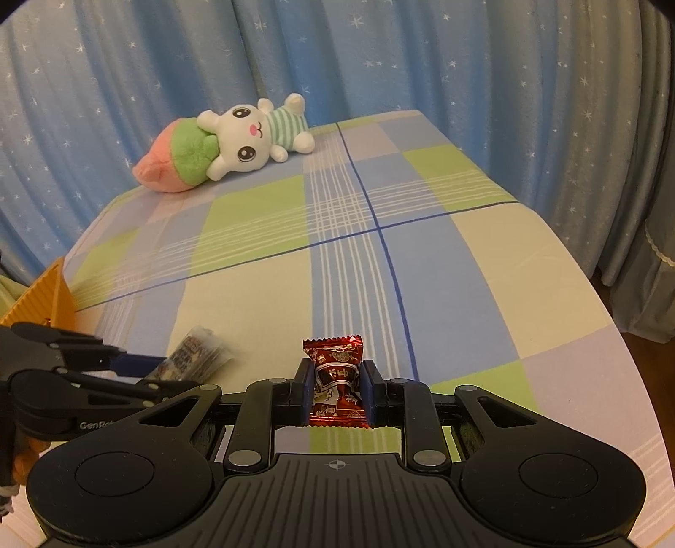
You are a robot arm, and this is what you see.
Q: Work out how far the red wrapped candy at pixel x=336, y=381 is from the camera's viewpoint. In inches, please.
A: 5.4 inches.
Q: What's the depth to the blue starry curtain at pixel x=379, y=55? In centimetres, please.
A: 52.6 centimetres.
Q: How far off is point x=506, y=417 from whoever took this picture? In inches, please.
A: 2.9 inches.
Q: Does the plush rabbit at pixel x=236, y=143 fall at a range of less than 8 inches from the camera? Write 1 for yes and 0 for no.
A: 0
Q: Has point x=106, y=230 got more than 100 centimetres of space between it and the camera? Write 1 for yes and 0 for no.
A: 0
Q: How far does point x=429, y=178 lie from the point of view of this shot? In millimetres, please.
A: 365 millimetres.
